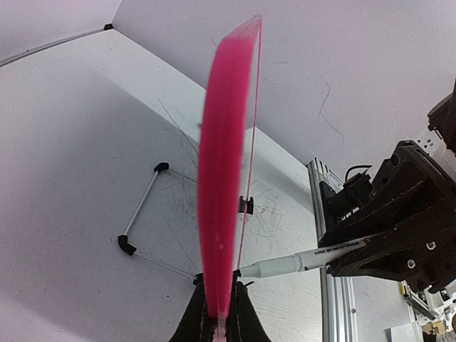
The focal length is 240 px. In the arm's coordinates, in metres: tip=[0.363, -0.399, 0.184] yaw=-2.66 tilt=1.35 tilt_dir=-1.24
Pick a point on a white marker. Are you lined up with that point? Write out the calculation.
White marker: pixel (317, 258)
Spot straight below the gripper: (123, 331)
Error right in the picture ≈ 0.044 m
Error up in the picture ≈ 0.017 m
Picture right, in the arm's axes = (cos(yaw), sin(yaw)) = (cos(-2.66), sin(-2.66)) = (-0.886, -0.463)
Picture up, in the arm's axes = (-sin(yaw), cos(yaw)) = (0.463, -0.886)
Move = error right · picture right + error up · picture up = 0.044 · (-0.886, -0.463) + 0.017 · (0.463, -0.886) = (-0.031, -0.035) m
Target = tip + move = (0.363, -0.399) + (-0.031, -0.035) = (0.332, -0.434) m
Distance to move = √((-0.031)² + (-0.035)²) = 0.047 m
Lined up (within 0.02 m)? 0.047 ≥ 0.02, so no
